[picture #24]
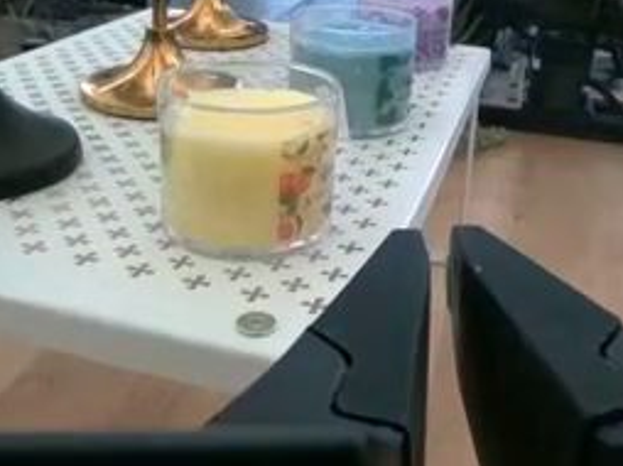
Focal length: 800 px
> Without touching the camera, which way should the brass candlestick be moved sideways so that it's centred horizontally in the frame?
right
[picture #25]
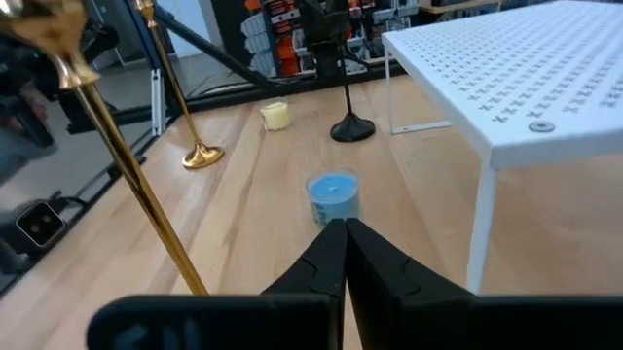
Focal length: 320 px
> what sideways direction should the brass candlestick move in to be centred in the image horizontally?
right
